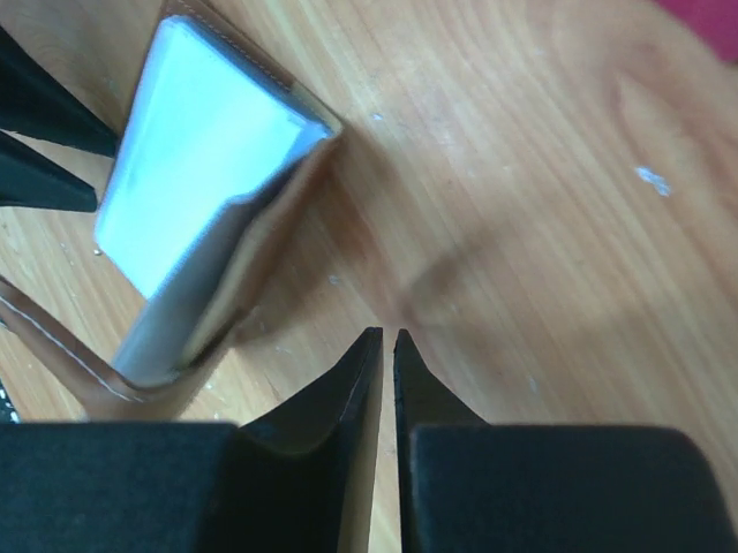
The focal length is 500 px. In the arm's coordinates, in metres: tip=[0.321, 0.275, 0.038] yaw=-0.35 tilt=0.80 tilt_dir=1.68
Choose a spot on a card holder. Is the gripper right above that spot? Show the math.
Card holder: pixel (117, 400)
Where the gripper would land: (408, 325)
Offset right in the image ≈ -0.058 m
Offset up in the image ≈ -0.013 m
Image right, in the arm's axes = (cos(yaw), sin(yaw)) = (cos(-0.35), sin(-0.35)) = (0.939, -0.343)
Image up, in the arm's axes = (-sin(yaw), cos(yaw)) = (0.343, 0.939)
Move = offset right × image right + offset up × image up = -0.058 × (0.939, -0.343) + (-0.013) × (0.343, 0.939) = (-0.059, 0.008) m
Target = tip + move = (0.321, 0.275) + (-0.059, 0.008) = (0.262, 0.283) m
Length of the move = √((-0.059)² + 0.008²) = 0.060 m
Lined up (within 0.02 m)? 0.060 ≥ 0.02, so no
